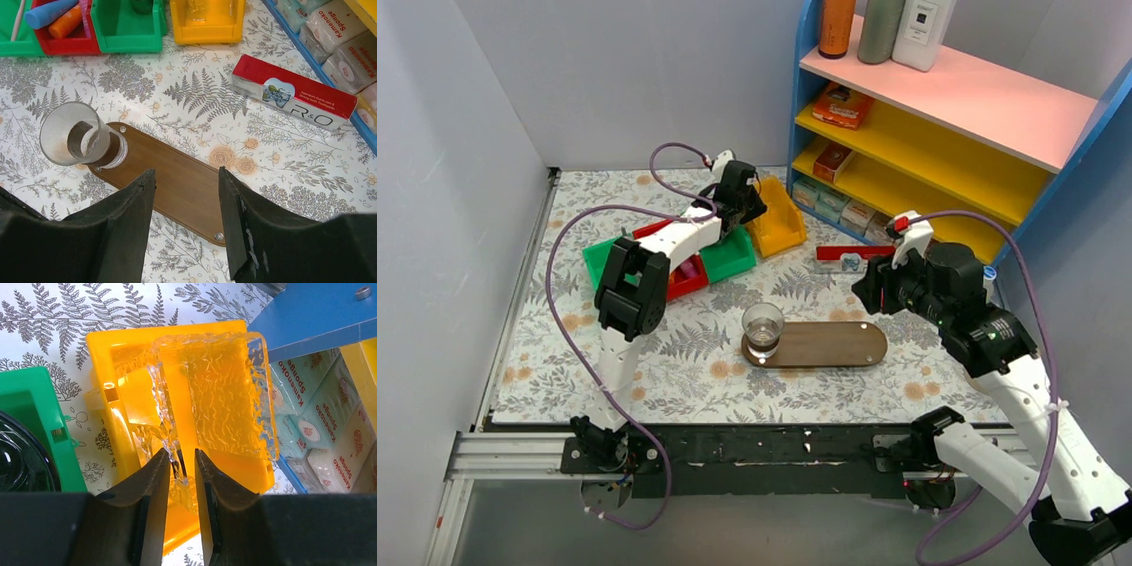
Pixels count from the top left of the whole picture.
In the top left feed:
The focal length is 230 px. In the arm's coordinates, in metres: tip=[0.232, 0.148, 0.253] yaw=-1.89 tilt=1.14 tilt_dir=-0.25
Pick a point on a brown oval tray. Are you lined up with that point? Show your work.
Brown oval tray: pixel (182, 182)
Where the gripper would land if it went straight down: (208, 192)
Gap right in the image ≈ -0.040 m
Gap up in the image ≈ 0.014 m
Image right, in the arm's axes = (cos(yaw), sin(yaw)) = (cos(-1.89), sin(-1.89)) = (-0.314, -0.949)
Image up, in the arm's axes = (-sin(yaw), cos(yaw)) = (0.949, -0.314)
Move = gap right × image right + gap up × image up = -0.040 × (-0.314, -0.949) + 0.014 × (0.949, -0.314) = (0.026, 0.034) m
Target = tip + move = (0.232, 0.148) + (0.026, 0.034) = (0.258, 0.182) m
Distance to move = √(0.026² + 0.034²) = 0.043 m
Lined up (within 0.02 m)? 0.043 ≥ 0.02, so no
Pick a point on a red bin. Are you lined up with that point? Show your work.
Red bin: pixel (59, 44)
Where the gripper would land if it went straight down: (208, 192)
Gap right in the image ≈ -0.279 m
Gap up in the image ≈ 0.278 m
Image right, in the arm's axes = (cos(yaw), sin(yaw)) = (cos(-1.89), sin(-1.89)) = (-0.314, -0.949)
Image up, in the arm's axes = (-sin(yaw), cos(yaw)) = (0.949, -0.314)
Move = gap right × image right + gap up × image up = -0.279 × (-0.314, -0.949) + 0.278 × (0.949, -0.314) = (0.351, 0.177) m
Target = tip + move = (0.232, 0.148) + (0.351, 0.177) = (0.583, 0.325) m
Distance to move = √(0.351² + 0.177²) = 0.393 m
Lined up (within 0.02 m)? 0.393 ≥ 0.02, so no
